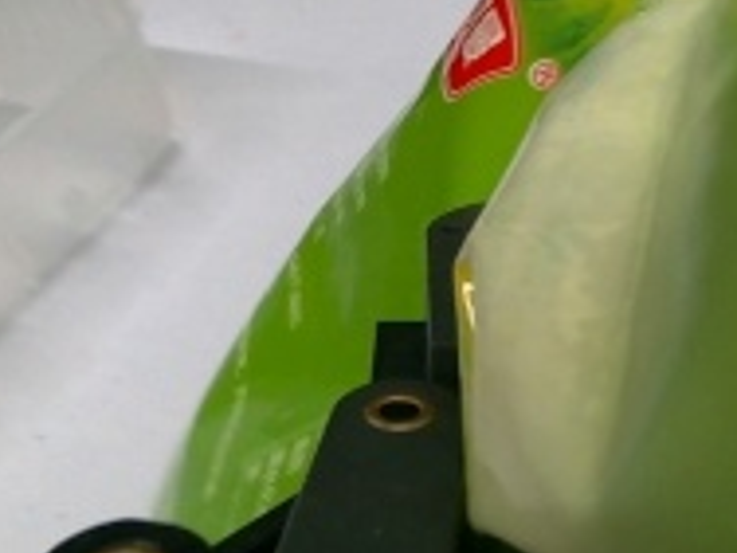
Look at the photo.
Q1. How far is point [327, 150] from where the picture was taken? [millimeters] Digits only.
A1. 303

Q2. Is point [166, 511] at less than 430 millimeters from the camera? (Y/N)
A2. Y

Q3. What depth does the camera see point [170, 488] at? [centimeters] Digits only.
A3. 22.2

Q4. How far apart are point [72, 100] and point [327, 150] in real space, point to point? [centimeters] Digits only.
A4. 8.5

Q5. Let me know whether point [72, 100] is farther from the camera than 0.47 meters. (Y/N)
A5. N

